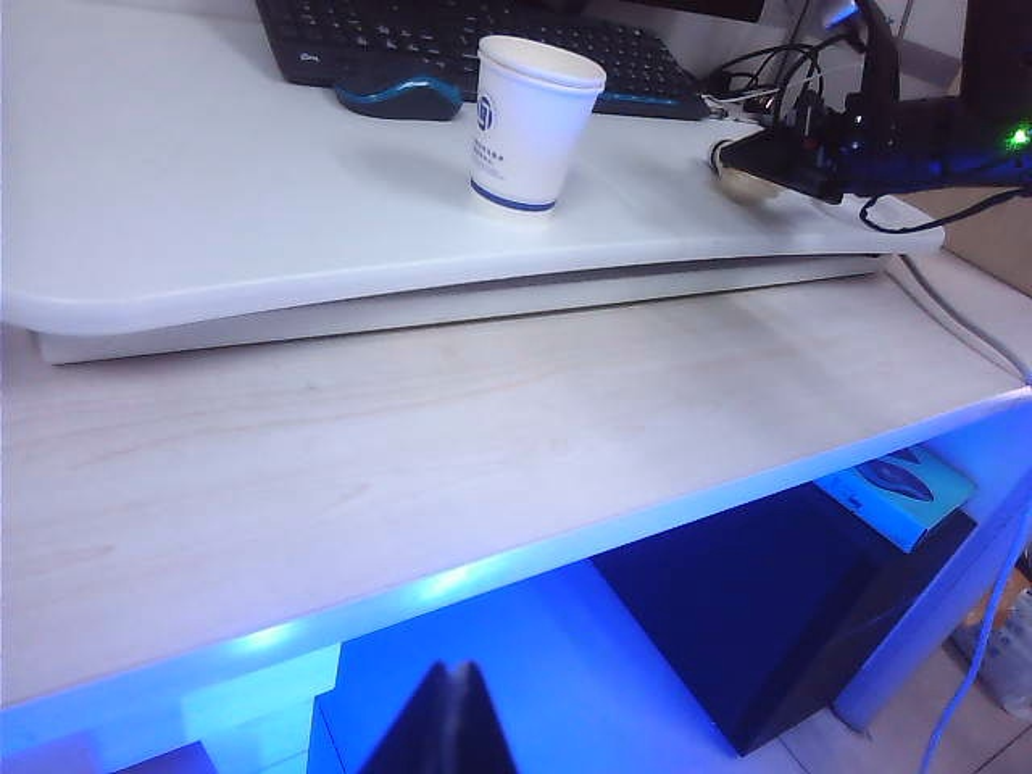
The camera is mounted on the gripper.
The white paper cup: which way does the black keyboard at (320, 39) have to move to get there, right or left?
right
is the white paper cup more than 7.5 cm across
Reply YES or NO.
NO
In camera-relative terms, what left/right, up/down and forward/back movement carries the black keyboard at (320, 39) to the position of the dark mouse at (392, 87)? I need it in cm.
right by 6.1 cm; down by 4.9 cm; back by 3.0 cm
